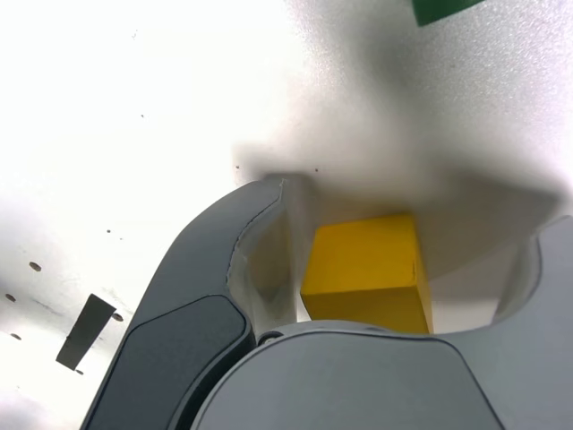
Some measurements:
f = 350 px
Given pixel <95, 339> and pixel <380, 156>, return the one closer to the camera.
pixel <380, 156>
Please report the distance between the lens and pixel <455, 78>. Roughly is fine.
~4 inches
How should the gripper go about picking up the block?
Center the fingers around the block and close them gently on two opposite sides before lifting.
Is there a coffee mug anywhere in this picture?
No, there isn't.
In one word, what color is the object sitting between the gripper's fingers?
Yellow
The yellow cube at <367, 268> closer than 10 inches to the lens?
yes
Which of pixel <147, 35> and pixel <337, 216> is at the greater distance from the camera?
pixel <337, 216>
